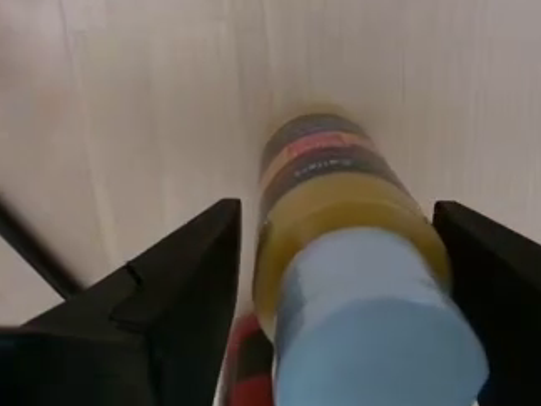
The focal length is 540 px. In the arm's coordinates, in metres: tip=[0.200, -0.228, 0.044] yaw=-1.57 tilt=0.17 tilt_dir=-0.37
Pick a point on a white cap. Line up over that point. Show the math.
White cap: at (383, 363)
Going straight down, the gripper lands at: (335, 223)
Gap right in the image ≈ -0.001 m
Gap up in the image ≈ -0.001 m
Image right, in the arm's axes = (cos(yaw), sin(yaw)) = (cos(-1.57), sin(-1.57)) = (0.001, -1.000)
Image up, in the arm's axes = (-sin(yaw), cos(yaw)) = (1.000, 0.001)
Move = gap right × image right + gap up × image up = -0.001 × (0.001, -1.000) + (-0.001) × (1.000, 0.001) = (-0.001, 0.001) m
Goal = tip + move = (0.200, -0.228) + (-0.001, 0.001) = (0.199, -0.227) m
Distance to move = √((-0.001)² + 0.001²) = 0.001 m
Lined up before moving (within 0.02 m)? 0.001 < 0.02, so yes
